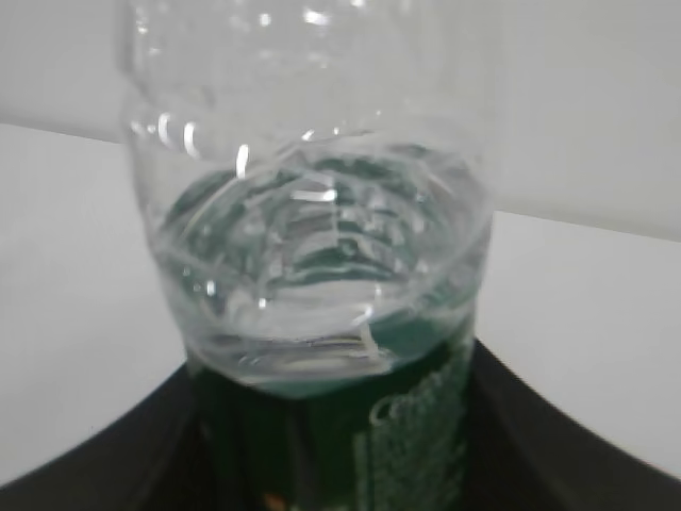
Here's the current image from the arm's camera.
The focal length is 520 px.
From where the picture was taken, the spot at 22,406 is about 30.1 centimeters away.
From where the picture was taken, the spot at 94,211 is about 51.3 centimeters away.
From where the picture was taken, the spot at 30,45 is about 60.8 centimeters away.
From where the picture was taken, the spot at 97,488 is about 6.8 centimeters away.
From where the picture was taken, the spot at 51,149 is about 66.6 centimeters away.
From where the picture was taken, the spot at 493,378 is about 9.3 centimeters away.
